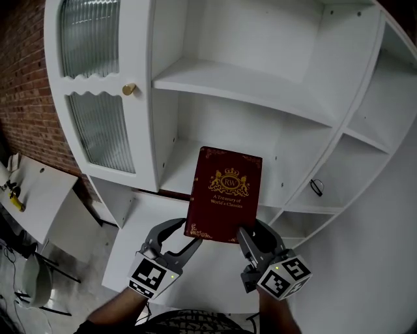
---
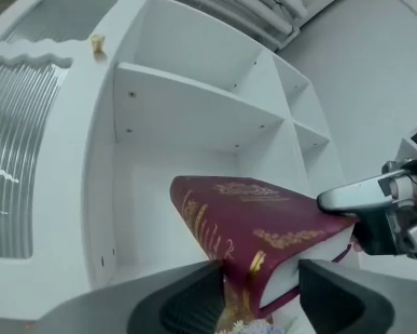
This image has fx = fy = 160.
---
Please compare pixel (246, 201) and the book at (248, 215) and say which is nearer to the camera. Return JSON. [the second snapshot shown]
{"answer": "book at (248, 215)"}
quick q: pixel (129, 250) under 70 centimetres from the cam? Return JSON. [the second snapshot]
{"answer": true}
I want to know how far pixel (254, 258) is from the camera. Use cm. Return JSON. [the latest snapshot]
{"answer_cm": 9.0}
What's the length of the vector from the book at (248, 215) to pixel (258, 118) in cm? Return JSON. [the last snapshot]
{"answer_cm": 32.3}
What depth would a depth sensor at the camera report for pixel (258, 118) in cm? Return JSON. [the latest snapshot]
{"answer_cm": 38.6}
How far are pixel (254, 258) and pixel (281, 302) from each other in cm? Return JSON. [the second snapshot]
{"answer_cm": 4.6}
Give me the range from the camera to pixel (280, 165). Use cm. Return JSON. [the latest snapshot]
{"answer_cm": 39.6}
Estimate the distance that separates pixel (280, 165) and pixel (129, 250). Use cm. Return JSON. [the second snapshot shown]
{"answer_cm": 42.4}
